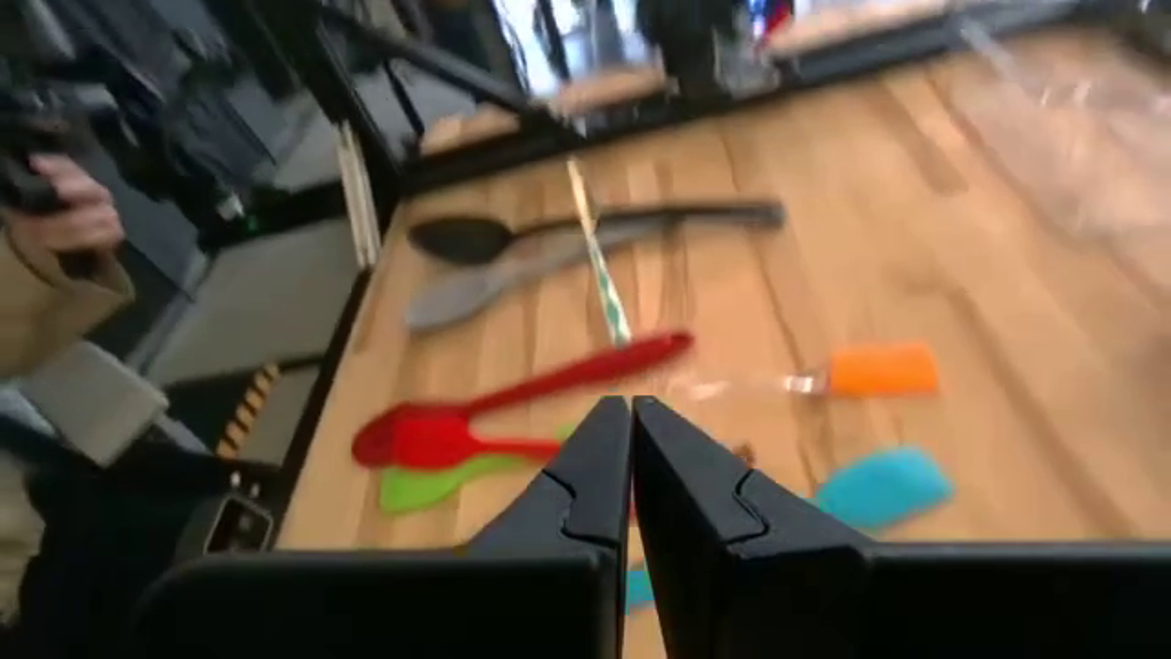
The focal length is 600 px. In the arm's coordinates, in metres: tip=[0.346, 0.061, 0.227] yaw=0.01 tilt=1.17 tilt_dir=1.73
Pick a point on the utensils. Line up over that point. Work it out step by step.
Utensils: pixel (624, 363)
Spot straight below the gripper: below the picture
Gap right in the picture ≈ -0.059 m
Gap up in the picture ≈ 0.219 m
Picture right, in the arm's axes = (cos(yaw), sin(yaw)) = (cos(0.01), sin(0.01)) = (1.000, 0.010)
Picture up, in the arm's axes = (-sin(yaw), cos(yaw)) = (-0.010, 1.000)
Move = gap right * picture right + gap up * picture up = -0.059 * (1.000, 0.010) + 0.219 * (-0.010, 1.000) = (-0.061, 0.218) m
New position = tip + move = (0.346, 0.061) + (-0.061, 0.218) = (0.285, 0.279) m
Length of the move = sqrt((-0.061)^2 + 0.218^2) = 0.226 m
Lined up to begin with (within 0.02 m)? 0.226 >= 0.02, so no
